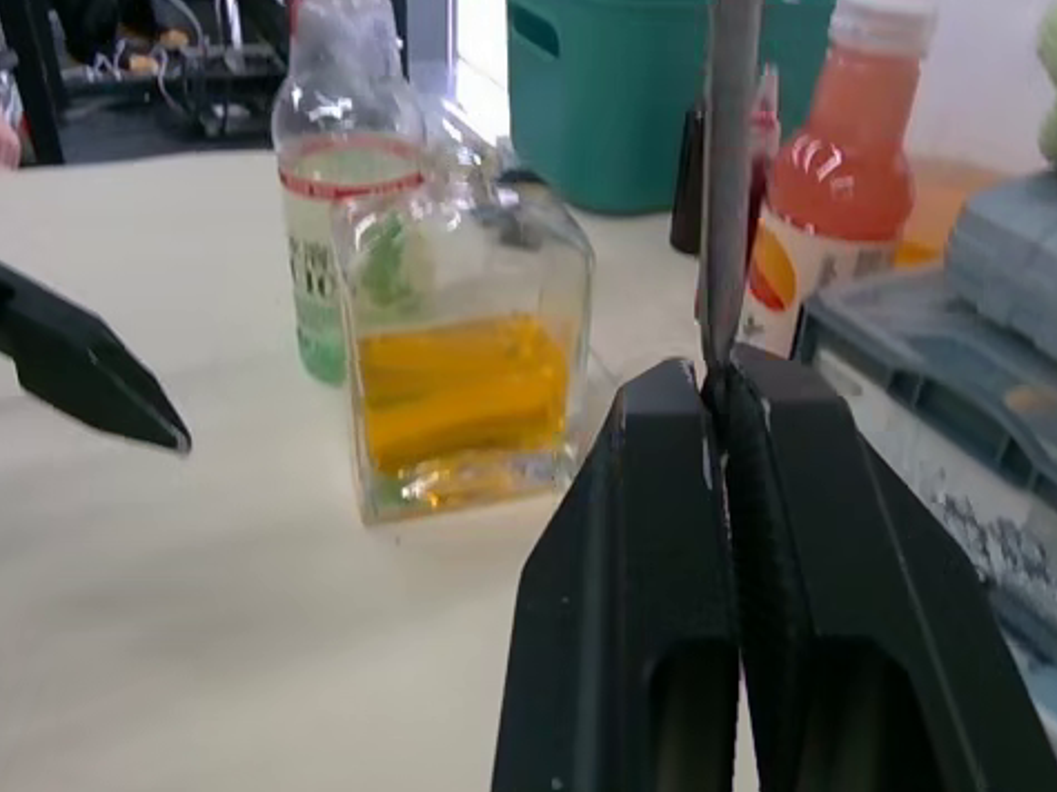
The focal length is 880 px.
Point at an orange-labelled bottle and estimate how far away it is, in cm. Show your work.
Pixel: (837, 190)
Edge pixels: (777, 160), (910, 190)
Span in pixels = √((910 − 777)² + (190 − 160)²) = 136 px
Real span ≈ 5.7 cm
Depth = focal length × real span / span in pixels = 880 × 5.7 / 136 = 36.9 cm
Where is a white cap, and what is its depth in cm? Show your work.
Pixel: (893, 23)
Edge pixels: (835, 11), (931, 30)
Span in pixels = √((931 − 835)² + (30 − 11)²) = 98 px
Real span ≈ 3.8 cm
Depth = focal length × real span / span in pixels = 880 × 3.8 / 98 = 34.1 cm
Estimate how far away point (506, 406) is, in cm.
33.8
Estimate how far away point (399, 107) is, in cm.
37.1
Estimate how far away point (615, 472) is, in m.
0.070
